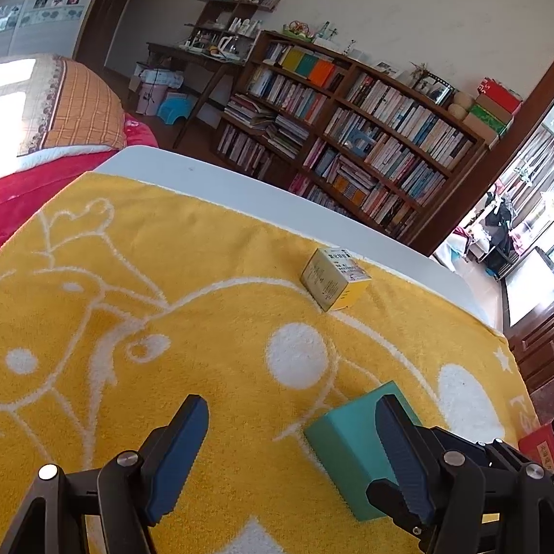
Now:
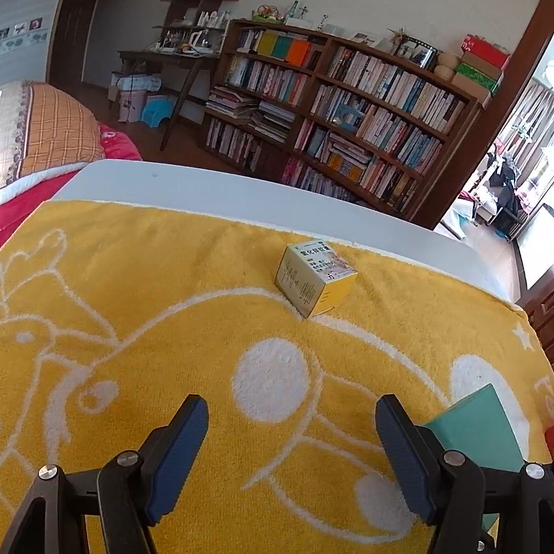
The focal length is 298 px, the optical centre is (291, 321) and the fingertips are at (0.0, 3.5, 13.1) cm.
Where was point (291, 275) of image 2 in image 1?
[317, 273]
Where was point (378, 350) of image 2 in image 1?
[381, 346]
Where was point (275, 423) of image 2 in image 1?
[301, 390]
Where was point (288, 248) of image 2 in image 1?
[318, 250]
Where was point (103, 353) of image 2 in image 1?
[154, 312]
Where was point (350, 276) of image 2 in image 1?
[366, 280]
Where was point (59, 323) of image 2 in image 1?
[108, 280]
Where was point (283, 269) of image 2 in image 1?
[310, 268]
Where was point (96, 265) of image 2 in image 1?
[143, 237]
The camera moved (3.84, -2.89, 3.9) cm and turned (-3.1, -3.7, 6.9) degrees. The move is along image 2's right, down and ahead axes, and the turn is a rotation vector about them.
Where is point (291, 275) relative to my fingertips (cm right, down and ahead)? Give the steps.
Match in image 1: (317, 273)
Lens distortion: small
Corrected for the turn = (317, 273) rotated by (3.1, 3.7, -6.9) degrees = (330, 252)
Parallax in x = 330 - 291 = 39 px
Pixels from centre = 330 - 291 = 39 px
Depth = (focal length * move right - pixels from centre * move ahead) / parallax = (298 * 3.84 - 39 * 3.9) / 39 = (1144.32 - 152.1) / 39 = 992.22 / 39 = 25.4 cm
Right of the camera = (x - centre x) * depth / focal length = (291 - 291) * 25.4 / 298 = 0.0 cm
Down from the camera = (y - centre y) * depth / focal length = (275 - 321) * 25.4 / 298 = -3.9 cm
Offset = (right, down, depth) - fingertips = (0.0, -3.9, 25.4) - (0.0, 3.5, 13.1) = (0.0, -7.4, 12.3) cm
Between the fingers? no
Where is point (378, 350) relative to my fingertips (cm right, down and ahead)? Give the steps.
Match in image 1: (381, 346)
Lens distortion: small
Corrected for the turn = (381, 346) rotated by (3.1, 3.7, -6.9) degrees = (404, 318)
Parallax in y = 318 - 350 = -32 px
Pixels from centre = 318 - 321 = -3 px
Depth = (focal length * move down - pixels from centre * move ahead) / parallax = (298 * (-2.89) - (-3) * 3.9) / (-32) = (-861.22 - (-11.7)) / (-32) = -849.52 / (-32) = 26.5 cm
Right of the camera ~ 7.9 cm
Down from the camera ~ 2.7 cm
Offset = (right, down, depth) - fingertips = (7.9, 2.7, 26.5) - (0.0, 3.5, 13.1) = (7.9, -0.8, 13.4) cm
Between the fingers? no
